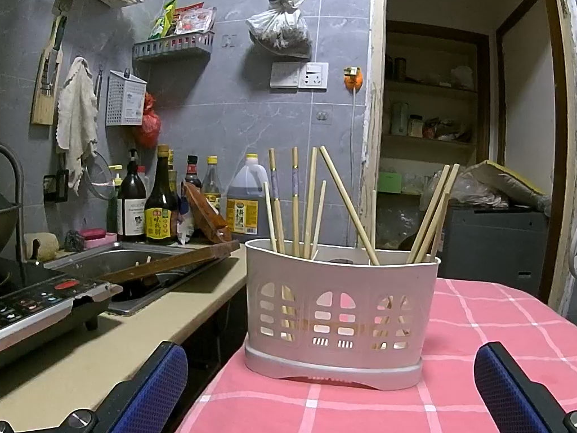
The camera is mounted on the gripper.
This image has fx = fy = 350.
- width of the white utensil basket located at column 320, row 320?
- 0.174 m
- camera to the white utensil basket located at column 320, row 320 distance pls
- 0.309 m
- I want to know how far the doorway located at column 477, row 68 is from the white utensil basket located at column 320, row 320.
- 2.349 m
